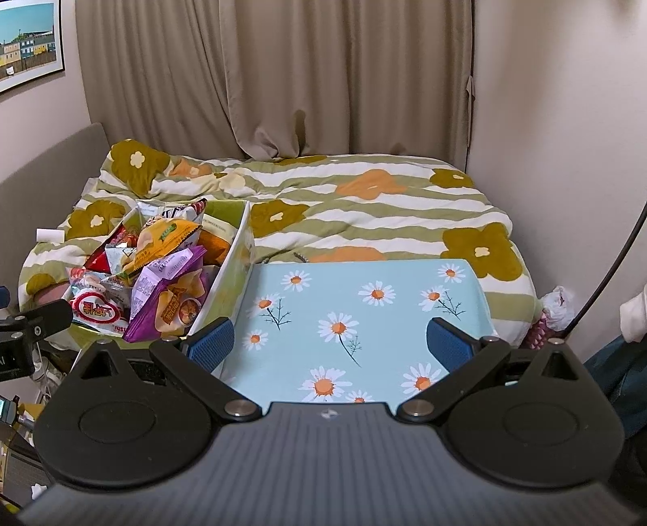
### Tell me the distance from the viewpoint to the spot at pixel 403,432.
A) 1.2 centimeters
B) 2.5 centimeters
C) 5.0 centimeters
C)

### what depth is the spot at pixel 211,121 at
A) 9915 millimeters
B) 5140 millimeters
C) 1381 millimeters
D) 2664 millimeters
C)

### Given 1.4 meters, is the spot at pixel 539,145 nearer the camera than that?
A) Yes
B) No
A)

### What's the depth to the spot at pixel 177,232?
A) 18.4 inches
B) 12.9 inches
B)

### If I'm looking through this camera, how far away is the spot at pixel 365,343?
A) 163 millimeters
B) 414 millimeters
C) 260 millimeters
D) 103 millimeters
B)

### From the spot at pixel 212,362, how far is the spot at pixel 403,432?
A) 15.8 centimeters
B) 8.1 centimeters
B)

